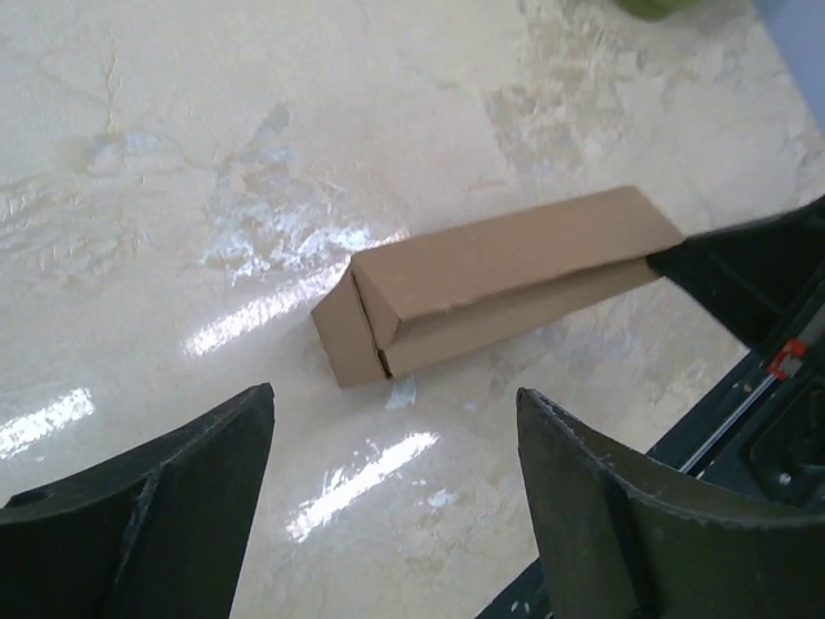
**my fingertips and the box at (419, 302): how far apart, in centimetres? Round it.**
6 cm

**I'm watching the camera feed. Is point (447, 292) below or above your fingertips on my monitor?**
above

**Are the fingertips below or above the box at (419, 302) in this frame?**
below

